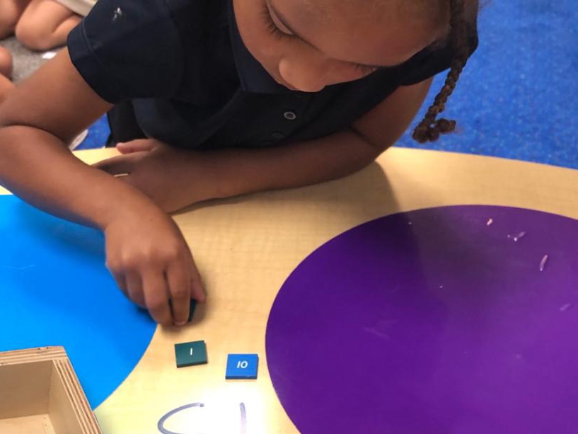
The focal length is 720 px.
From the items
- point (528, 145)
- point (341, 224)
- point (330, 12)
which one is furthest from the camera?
point (528, 145)

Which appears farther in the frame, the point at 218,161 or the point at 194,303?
the point at 218,161

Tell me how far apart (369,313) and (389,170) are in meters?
0.19

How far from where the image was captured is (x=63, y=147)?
0.58 m

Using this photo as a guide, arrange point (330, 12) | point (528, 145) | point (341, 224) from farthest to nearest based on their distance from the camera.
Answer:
1. point (528, 145)
2. point (341, 224)
3. point (330, 12)

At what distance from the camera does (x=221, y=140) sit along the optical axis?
2.23 feet

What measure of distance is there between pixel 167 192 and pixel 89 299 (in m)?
0.12

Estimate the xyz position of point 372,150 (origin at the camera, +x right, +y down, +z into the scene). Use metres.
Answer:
(0.08, -0.06, 0.68)

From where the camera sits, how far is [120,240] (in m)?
0.51

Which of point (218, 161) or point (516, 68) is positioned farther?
point (516, 68)

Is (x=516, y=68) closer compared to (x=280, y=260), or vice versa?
(x=280, y=260)

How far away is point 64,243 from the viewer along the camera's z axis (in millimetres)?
579

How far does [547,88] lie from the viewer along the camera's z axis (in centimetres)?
153

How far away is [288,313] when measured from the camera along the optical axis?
1.74 feet

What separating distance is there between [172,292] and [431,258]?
0.70ft

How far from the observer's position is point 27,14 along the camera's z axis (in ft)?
5.28

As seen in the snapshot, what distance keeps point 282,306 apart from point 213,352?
0.07 metres

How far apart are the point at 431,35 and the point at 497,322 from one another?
0.22 metres

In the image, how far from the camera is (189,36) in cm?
57

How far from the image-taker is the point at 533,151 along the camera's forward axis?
137 cm

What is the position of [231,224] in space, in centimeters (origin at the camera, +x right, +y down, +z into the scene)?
(-5, 1, 61)

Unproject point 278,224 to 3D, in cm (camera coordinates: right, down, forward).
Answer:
(-1, 1, 61)

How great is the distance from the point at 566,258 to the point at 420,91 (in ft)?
0.69
